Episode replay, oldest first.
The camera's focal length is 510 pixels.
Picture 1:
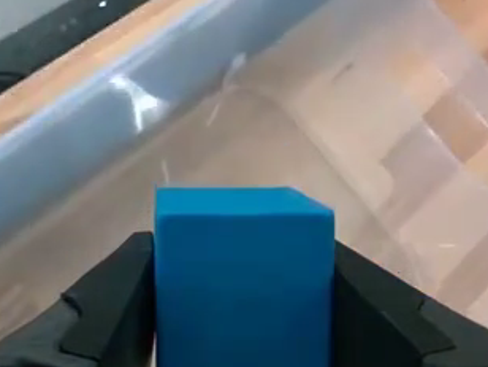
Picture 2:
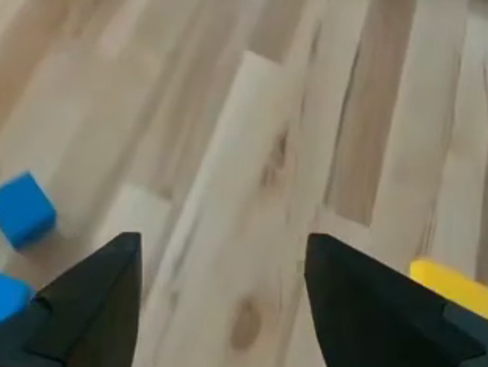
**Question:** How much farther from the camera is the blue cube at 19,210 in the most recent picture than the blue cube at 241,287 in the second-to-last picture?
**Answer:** 19.6 centimetres

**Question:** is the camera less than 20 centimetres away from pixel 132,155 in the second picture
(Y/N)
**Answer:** N

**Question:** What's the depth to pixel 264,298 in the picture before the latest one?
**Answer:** about 8.6 centimetres

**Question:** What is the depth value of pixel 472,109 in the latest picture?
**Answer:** about 46.2 centimetres

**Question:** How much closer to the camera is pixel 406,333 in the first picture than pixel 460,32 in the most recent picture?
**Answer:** 42.2 centimetres

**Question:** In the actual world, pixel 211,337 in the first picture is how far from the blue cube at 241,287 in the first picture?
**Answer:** about 1.0 centimetres

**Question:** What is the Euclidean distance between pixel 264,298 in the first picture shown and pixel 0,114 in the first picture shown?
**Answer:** about 14.6 centimetres

